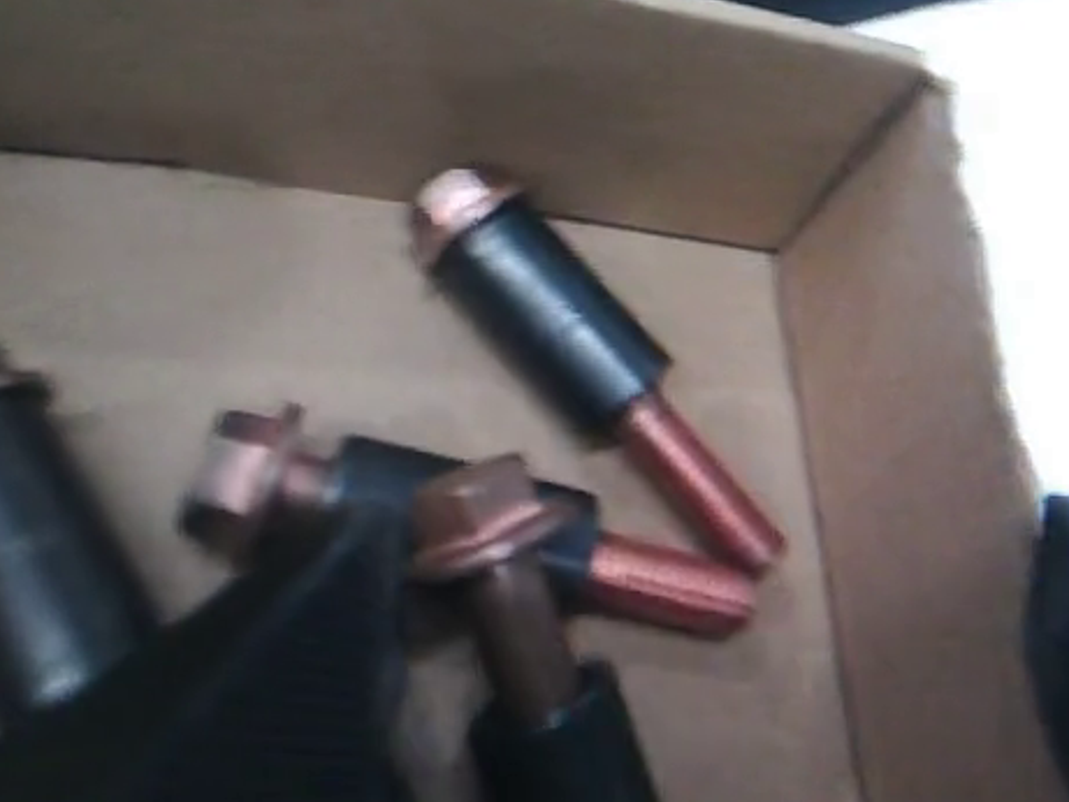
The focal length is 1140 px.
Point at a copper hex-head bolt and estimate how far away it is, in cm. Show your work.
Location: (481, 242)
Endpoints: (427, 184), (784, 548)
Size in pixels = √((784 - 427)² + (548 - 184)²) = 510 px
Physical size ≈ 7.4 cm
Distance from the camera = focal length × physical size / size in pixels = 1140 × 7.4 / 510 = 16.5 cm
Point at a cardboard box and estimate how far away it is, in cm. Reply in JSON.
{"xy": [214, 75], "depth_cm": 14.8}
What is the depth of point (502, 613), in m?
0.102
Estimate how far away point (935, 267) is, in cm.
15.7
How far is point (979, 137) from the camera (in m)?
0.252
